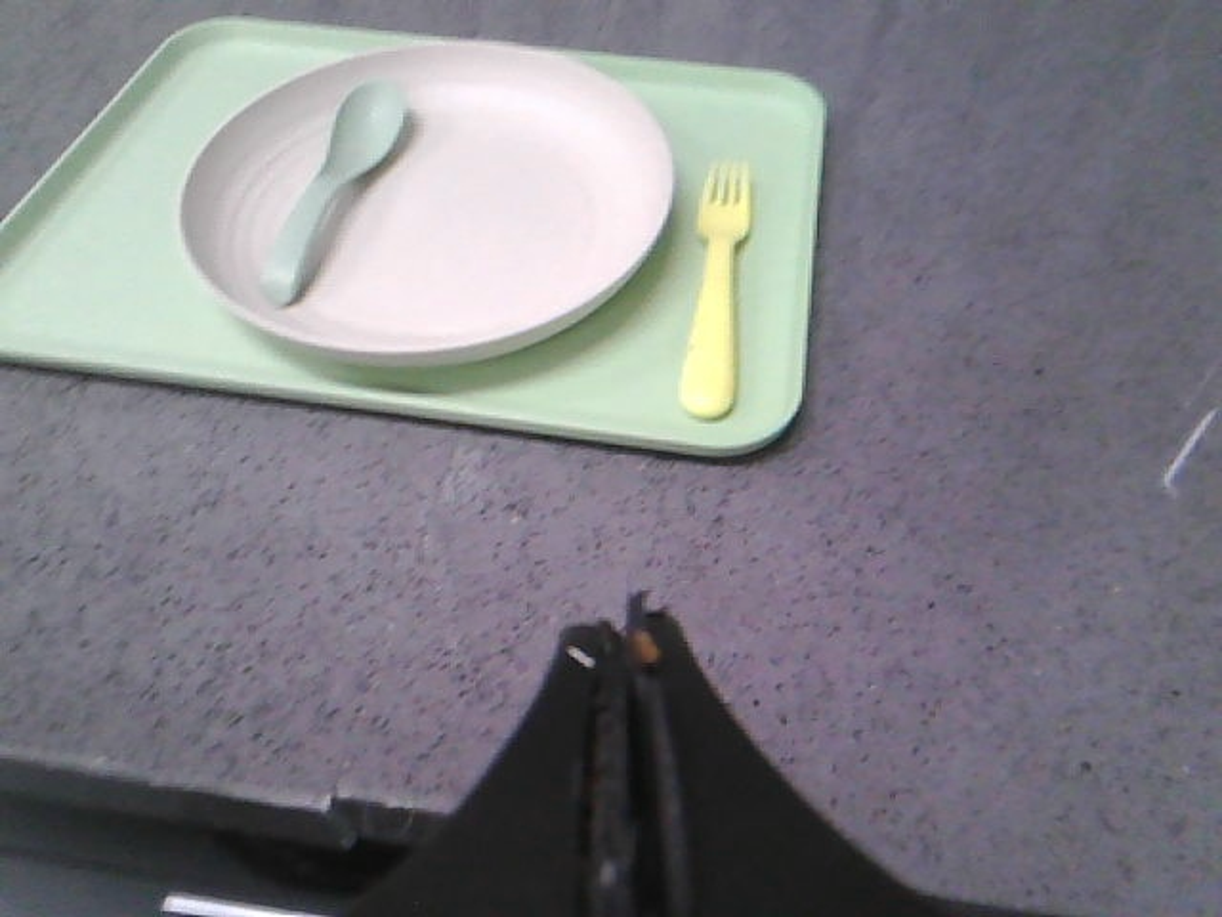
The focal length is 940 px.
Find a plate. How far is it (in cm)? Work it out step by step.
Location: (520, 205)
Opposite edges: (182, 203), (669, 203)
Size in pixels = 669 - 182 = 487 px
Physical size: about 22.0 cm
Depth = focal length * physical size / size in pixels = 940 * 22.0 / 487 = 42.5 cm
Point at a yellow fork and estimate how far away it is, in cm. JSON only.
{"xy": [722, 220], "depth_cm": 45.5}
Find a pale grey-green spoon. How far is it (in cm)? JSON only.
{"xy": [371, 119], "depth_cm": 49.1}
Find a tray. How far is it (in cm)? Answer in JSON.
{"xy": [86, 304], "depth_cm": 42.4}
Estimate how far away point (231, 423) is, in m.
0.385
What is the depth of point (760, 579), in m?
0.339
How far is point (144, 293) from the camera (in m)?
0.428
